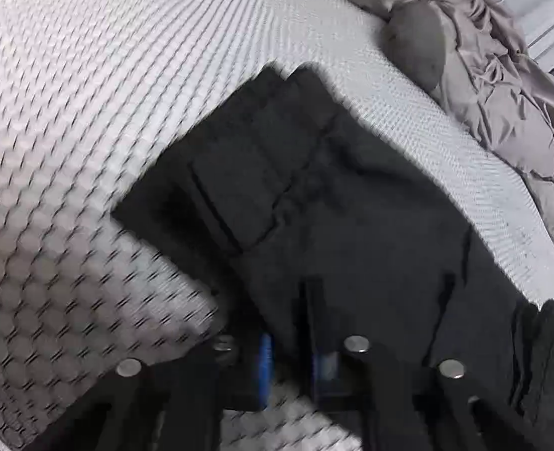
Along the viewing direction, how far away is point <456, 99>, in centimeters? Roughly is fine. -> 50 centimeters
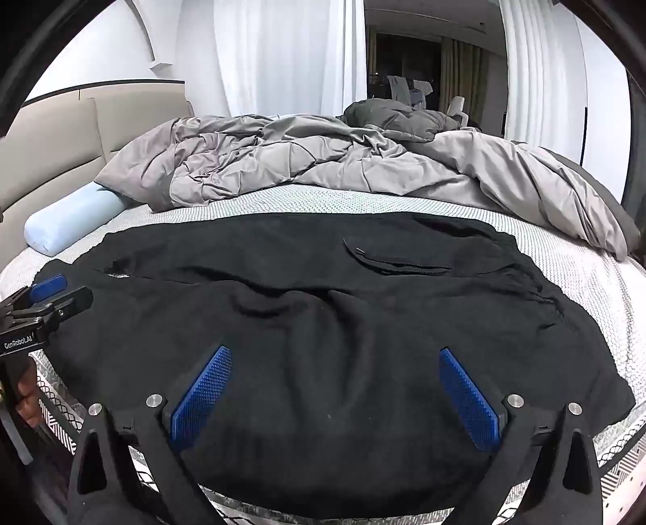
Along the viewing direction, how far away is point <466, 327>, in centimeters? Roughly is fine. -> 18 centimeters
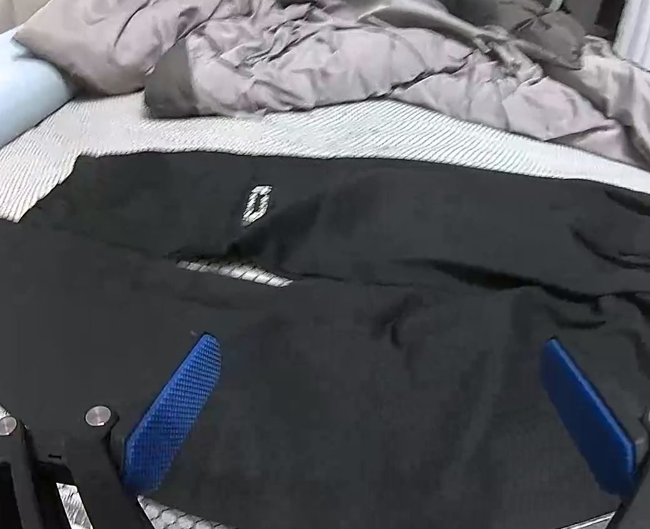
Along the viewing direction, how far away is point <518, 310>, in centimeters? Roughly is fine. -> 32 centimeters
